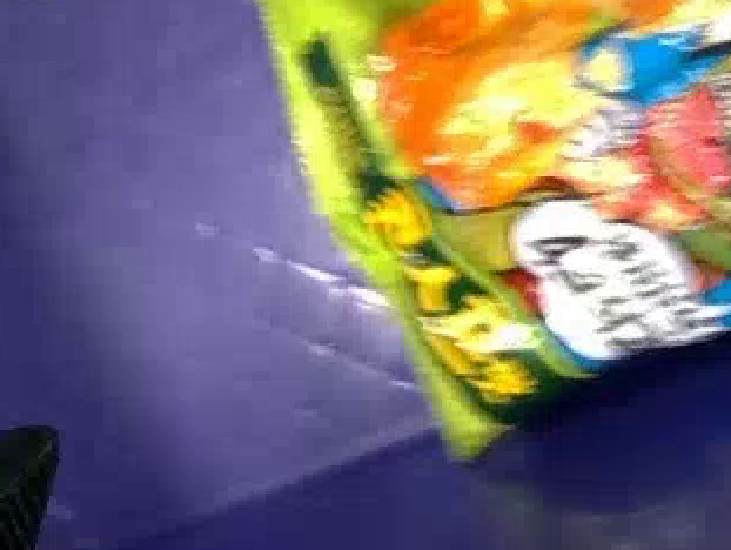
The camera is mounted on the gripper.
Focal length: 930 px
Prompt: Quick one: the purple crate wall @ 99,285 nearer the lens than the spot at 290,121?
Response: No.

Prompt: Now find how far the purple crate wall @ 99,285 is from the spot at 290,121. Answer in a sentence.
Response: A straight line from the spot at 290,121 to the purple crate wall @ 99,285 would be 11.2 cm long.

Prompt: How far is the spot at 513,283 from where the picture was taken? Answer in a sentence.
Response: The distance from the camera to the spot at 513,283 is 25.6 cm.

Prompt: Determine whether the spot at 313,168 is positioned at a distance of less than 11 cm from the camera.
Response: No.

